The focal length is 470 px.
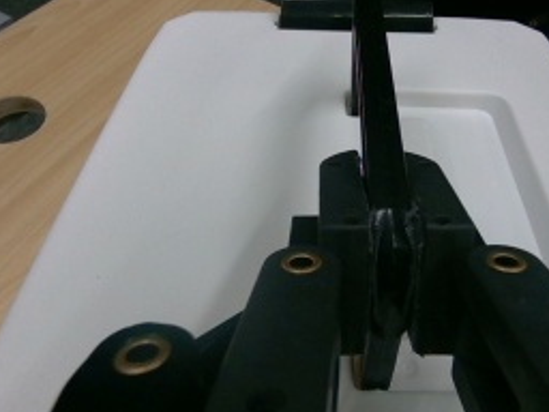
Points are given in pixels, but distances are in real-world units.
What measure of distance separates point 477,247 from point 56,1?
497 millimetres

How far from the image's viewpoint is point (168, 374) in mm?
60

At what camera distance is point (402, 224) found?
89mm

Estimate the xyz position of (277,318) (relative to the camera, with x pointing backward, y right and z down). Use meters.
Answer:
(-0.066, 0.001, 0.016)

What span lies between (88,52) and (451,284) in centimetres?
42.2

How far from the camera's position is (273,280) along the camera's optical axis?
7.4 cm

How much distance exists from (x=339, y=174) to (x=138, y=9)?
1.390ft

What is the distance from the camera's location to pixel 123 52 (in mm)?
430

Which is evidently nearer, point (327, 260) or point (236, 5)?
point (327, 260)

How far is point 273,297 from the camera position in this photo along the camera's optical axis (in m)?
0.07

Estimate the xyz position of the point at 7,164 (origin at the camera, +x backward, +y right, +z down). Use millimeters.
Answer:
(-362, -188, -30)

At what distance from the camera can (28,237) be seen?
0.33m

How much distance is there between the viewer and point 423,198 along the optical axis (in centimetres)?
9.1

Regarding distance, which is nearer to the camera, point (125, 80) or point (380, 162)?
point (380, 162)

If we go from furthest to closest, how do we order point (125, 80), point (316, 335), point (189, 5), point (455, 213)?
1. point (189, 5)
2. point (125, 80)
3. point (455, 213)
4. point (316, 335)

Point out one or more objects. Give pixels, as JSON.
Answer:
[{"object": "lid", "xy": [209, 183]}]

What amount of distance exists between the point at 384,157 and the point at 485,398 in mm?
54

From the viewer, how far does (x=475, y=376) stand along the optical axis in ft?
0.24
